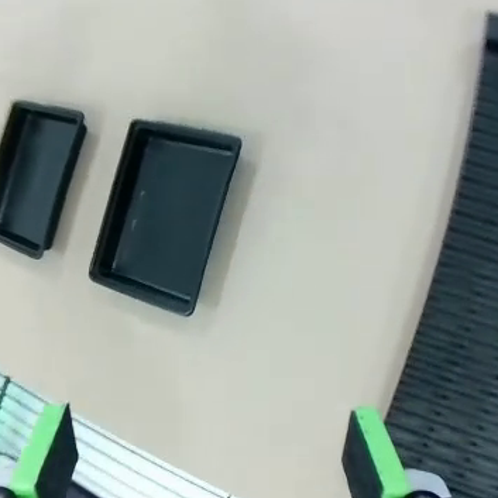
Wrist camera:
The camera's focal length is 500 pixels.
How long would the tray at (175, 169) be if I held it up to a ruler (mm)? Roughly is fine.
Roughly 187 mm.

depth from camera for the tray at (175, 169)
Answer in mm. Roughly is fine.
Roughly 549 mm.

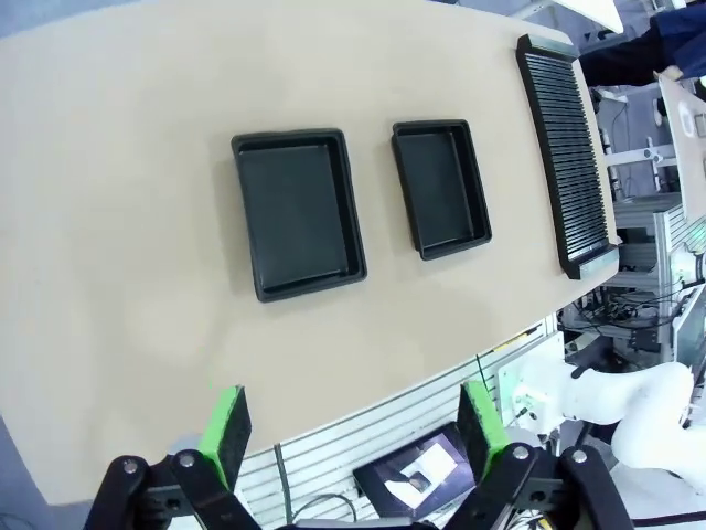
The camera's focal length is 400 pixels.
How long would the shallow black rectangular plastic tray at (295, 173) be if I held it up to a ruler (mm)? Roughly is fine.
Roughly 189 mm.

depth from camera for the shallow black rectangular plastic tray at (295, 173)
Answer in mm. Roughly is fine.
Roughly 472 mm.

